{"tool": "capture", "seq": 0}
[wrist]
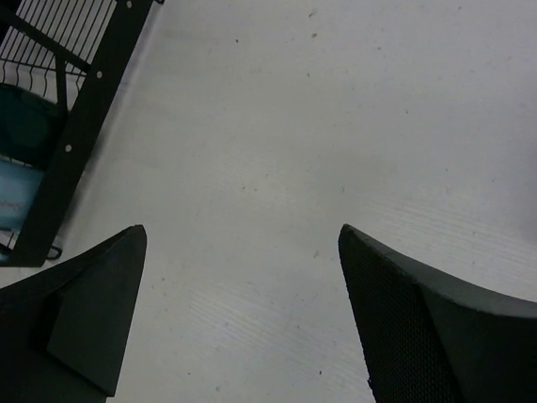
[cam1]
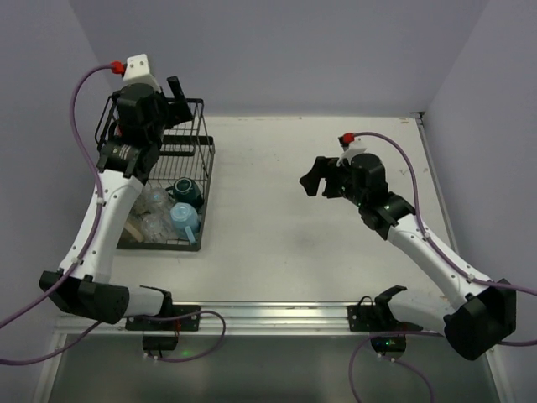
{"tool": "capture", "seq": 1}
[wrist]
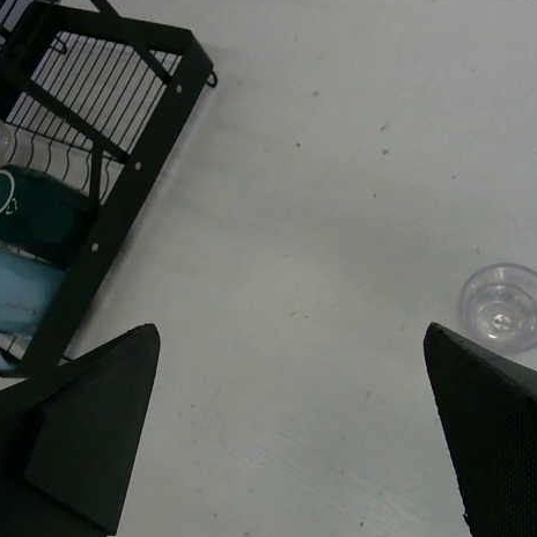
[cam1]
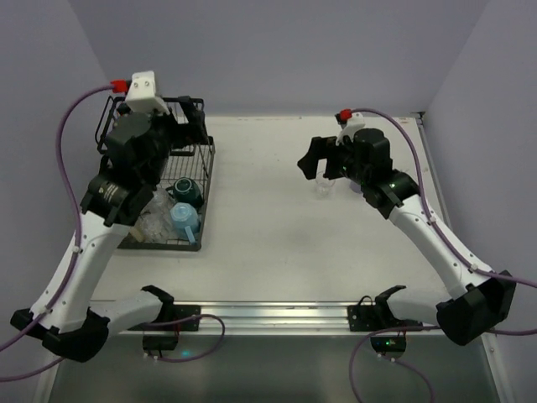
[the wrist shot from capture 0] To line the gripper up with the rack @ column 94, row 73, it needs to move one hundred seventy-two millimetres left.
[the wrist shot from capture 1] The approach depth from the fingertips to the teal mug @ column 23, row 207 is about two hundred eighteen millimetres.
